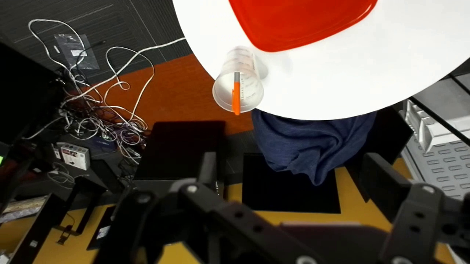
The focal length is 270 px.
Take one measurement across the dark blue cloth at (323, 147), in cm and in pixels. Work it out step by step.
Actual span: about 34.7 cm
Edge pixels: (259, 146), (359, 149)
Apparent span = sqrt((359 - 259)^2 + (149 - 146)^2) = 100 px
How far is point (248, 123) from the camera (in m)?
1.591
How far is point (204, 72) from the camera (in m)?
1.353
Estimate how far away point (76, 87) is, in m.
1.460
